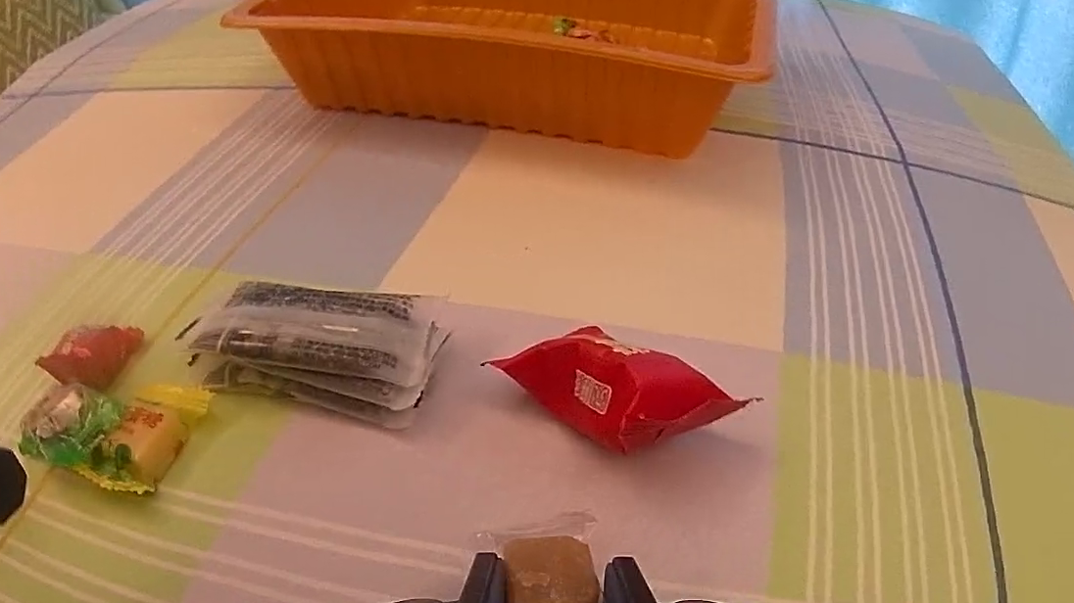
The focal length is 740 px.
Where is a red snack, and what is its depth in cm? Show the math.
Pixel: (623, 395)
Edge pixels: (593, 438), (638, 348)
Apparent size = √((638 − 593)² + (438 − 348)²) = 101 px
True size ≈ 2.8 cm
Distance = focal length × true size ÷ apparent size = 740 × 2.8 ÷ 101 = 20.5 cm
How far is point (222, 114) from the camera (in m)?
0.365
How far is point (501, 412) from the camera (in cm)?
22.0
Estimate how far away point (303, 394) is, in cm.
21.3
